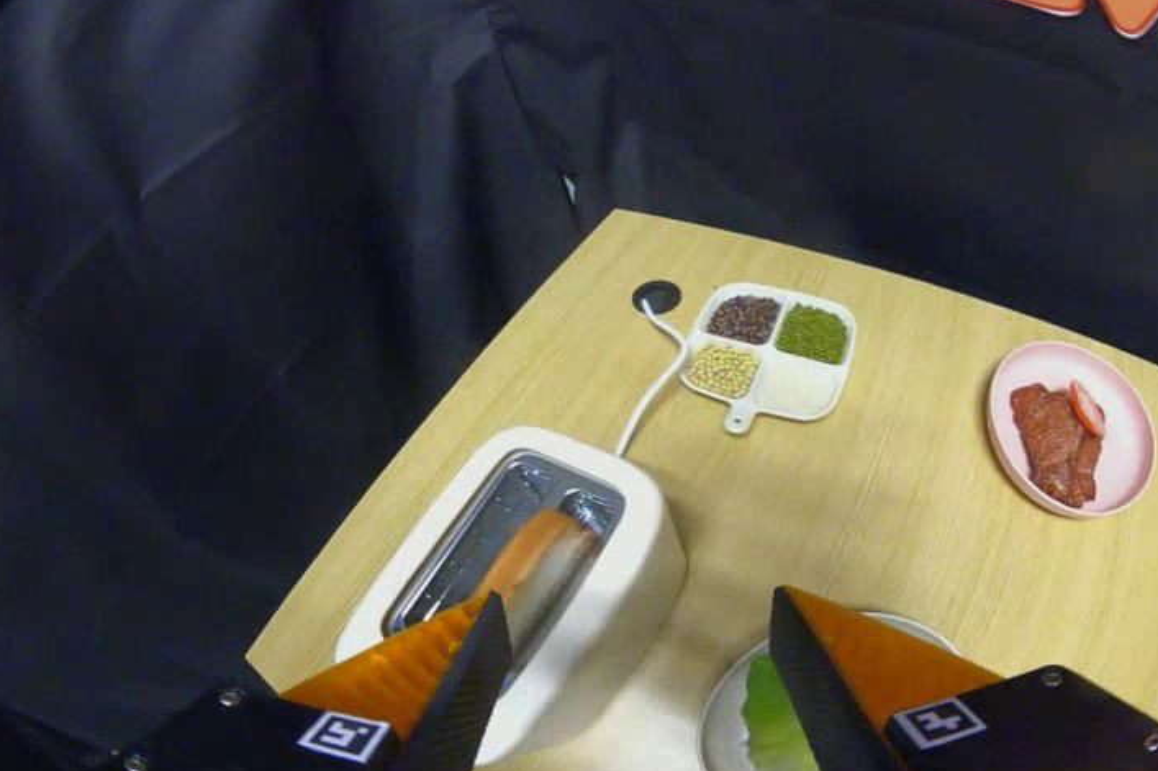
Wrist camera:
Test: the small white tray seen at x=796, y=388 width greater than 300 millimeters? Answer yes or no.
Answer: No.
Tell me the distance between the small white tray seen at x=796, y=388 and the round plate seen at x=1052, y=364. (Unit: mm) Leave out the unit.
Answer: 292
